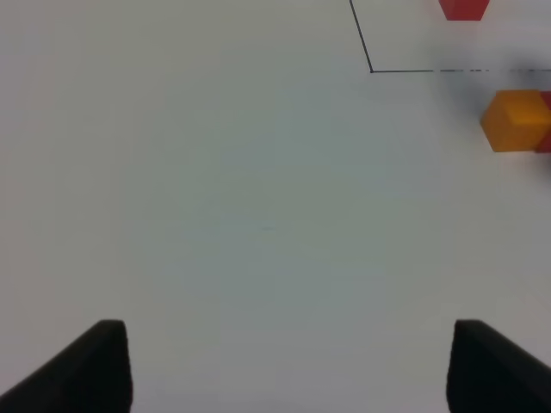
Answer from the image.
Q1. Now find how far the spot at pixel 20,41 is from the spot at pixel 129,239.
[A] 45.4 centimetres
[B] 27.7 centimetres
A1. [B]

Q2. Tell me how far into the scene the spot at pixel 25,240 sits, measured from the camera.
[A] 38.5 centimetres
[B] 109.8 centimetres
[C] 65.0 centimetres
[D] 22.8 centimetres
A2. [A]

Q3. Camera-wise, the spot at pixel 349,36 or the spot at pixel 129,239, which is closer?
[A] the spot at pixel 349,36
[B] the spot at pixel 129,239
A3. [B]

